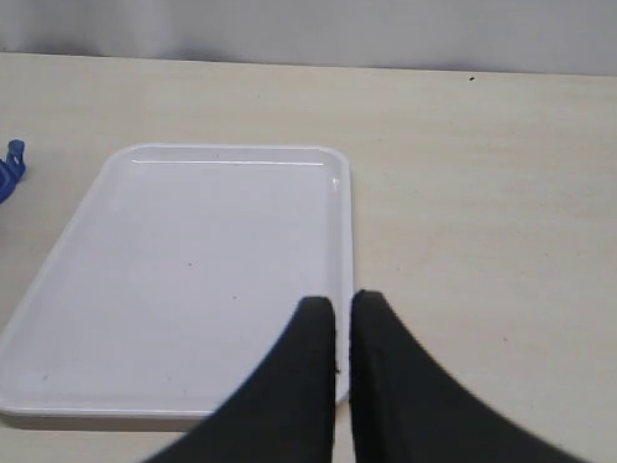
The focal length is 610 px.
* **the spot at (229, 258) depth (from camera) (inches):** 17
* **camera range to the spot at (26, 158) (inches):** 21
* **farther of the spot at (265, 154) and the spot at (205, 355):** spot at (265, 154)
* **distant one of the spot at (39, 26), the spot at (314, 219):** spot at (39, 26)
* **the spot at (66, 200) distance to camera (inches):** 19
